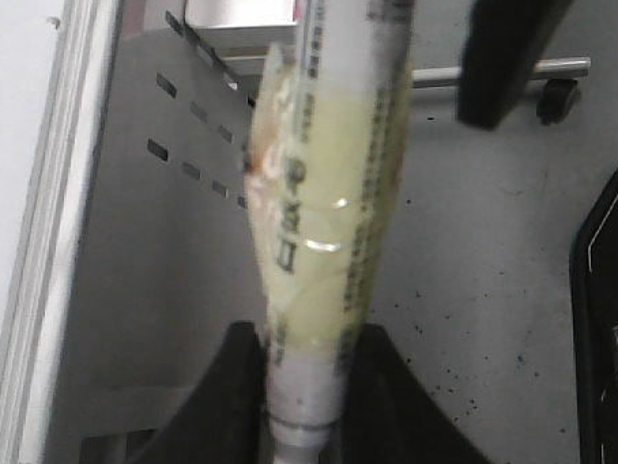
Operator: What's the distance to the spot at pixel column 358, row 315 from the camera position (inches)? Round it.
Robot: Approximately 4in.
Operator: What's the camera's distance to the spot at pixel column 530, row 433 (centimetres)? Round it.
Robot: That's 97cm.
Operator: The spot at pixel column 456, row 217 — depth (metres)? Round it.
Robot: Somewhere near 1.07m.
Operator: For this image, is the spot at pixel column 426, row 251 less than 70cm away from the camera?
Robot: No
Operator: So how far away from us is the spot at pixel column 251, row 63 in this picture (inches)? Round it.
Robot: It's roughly 17in from the lens.
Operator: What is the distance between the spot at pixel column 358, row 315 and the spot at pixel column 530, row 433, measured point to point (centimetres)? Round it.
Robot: Around 95cm.
